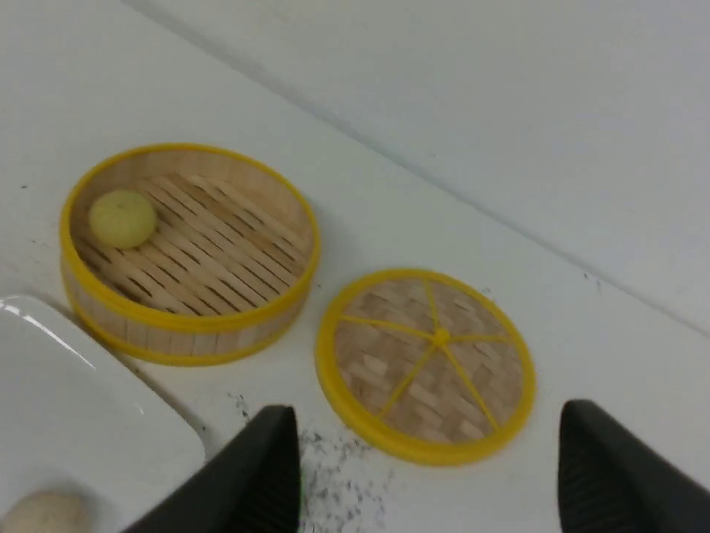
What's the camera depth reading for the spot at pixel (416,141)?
Looks like 826 mm.
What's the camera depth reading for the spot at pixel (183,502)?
Looks like 85 mm.
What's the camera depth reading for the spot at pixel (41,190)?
Looks like 695 mm.
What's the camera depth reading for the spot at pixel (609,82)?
Looks like 665 mm.
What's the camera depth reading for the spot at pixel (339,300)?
Looks like 666 mm.
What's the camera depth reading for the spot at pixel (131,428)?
Looks like 544 mm.
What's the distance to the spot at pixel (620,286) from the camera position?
I'd estimate 803 mm.
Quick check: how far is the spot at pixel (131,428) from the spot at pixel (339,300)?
Just about 222 mm.
